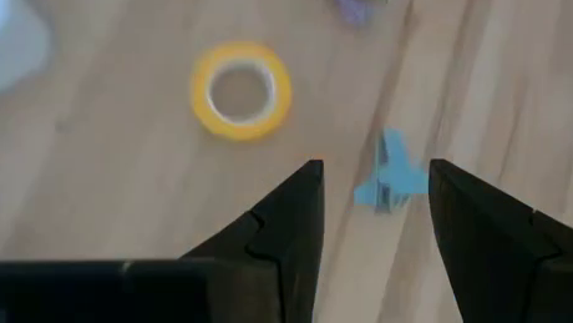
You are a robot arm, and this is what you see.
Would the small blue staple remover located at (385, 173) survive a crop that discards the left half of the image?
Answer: yes
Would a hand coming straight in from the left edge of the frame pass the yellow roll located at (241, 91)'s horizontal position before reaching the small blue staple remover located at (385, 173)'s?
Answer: yes
